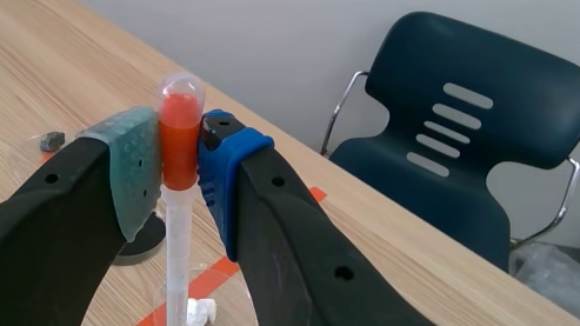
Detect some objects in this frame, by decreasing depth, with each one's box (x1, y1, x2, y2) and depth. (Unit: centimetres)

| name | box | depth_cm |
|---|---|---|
| gray rock | [40, 132, 66, 153] | 50.9 |
| clear petri dish | [8, 120, 87, 184] | 50.6 |
| black round disc | [113, 212, 166, 266] | 44.3 |

